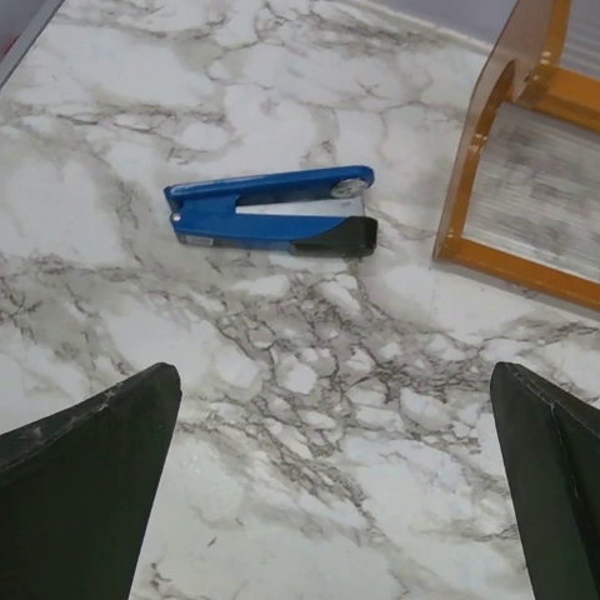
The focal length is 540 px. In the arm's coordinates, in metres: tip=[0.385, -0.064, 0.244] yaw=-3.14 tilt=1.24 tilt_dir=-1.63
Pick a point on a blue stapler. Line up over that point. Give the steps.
Blue stapler: pixel (213, 221)
Spot straight below the gripper: (289, 456)
Error right in the image ≈ -0.062 m
Error up in the image ≈ 0.155 m
Image right, in the arm's axes = (cos(yaw), sin(yaw)) = (cos(-3.14), sin(-3.14)) = (-1.000, -0.002)
Image up, in the arm's axes = (-sin(yaw), cos(yaw)) = (0.002, -1.000)
Move = error right · image right + error up · image up = -0.062 · (-1.000, -0.002) + 0.155 · (0.002, -1.000) = (0.062, -0.155) m
Goal = tip + move = (0.385, -0.064) + (0.062, -0.155) = (0.447, -0.219) m
Distance to move = √(0.062² + (-0.155)²) = 0.167 m
Lined up before the move (within 0.02 m)? 0.167 ≥ 0.02, so no
